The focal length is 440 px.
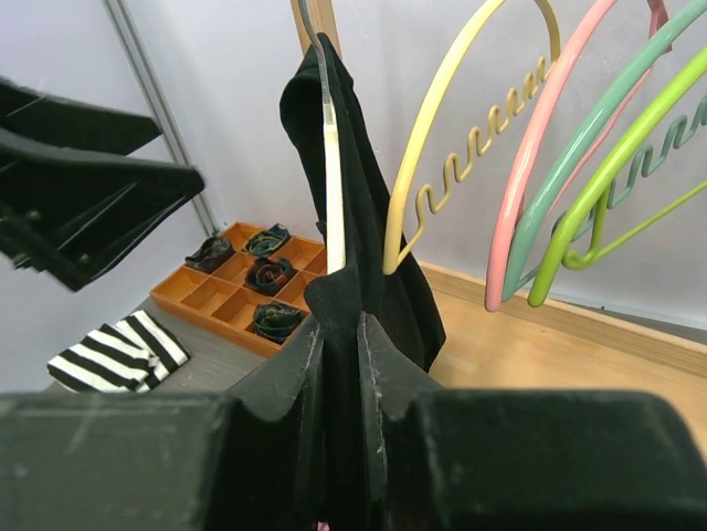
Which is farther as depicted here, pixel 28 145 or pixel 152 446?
pixel 28 145

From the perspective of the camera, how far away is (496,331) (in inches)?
27.49

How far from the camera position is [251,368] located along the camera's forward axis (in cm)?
72.7

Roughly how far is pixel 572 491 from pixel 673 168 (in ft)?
2.262

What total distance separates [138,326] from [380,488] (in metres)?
0.880

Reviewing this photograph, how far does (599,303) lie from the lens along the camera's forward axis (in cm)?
73.5

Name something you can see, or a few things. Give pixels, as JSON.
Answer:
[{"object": "hanger", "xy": [333, 166]}, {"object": "black cloth", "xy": [354, 188]}]

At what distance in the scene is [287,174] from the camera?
2.882ft

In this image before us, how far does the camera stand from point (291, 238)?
0.913 meters

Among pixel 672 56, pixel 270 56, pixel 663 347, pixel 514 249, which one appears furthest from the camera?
pixel 270 56

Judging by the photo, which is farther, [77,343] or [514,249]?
[77,343]

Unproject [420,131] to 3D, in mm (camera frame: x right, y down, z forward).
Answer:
(41, -79, 246)

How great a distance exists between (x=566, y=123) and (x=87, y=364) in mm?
860

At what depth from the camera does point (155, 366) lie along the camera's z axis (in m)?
0.745

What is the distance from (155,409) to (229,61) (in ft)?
2.808

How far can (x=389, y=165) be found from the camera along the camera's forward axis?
30.06 inches

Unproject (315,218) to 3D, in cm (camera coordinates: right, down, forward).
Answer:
(-6.8, -11.0, 92.1)

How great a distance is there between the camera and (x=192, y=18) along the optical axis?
74.9cm
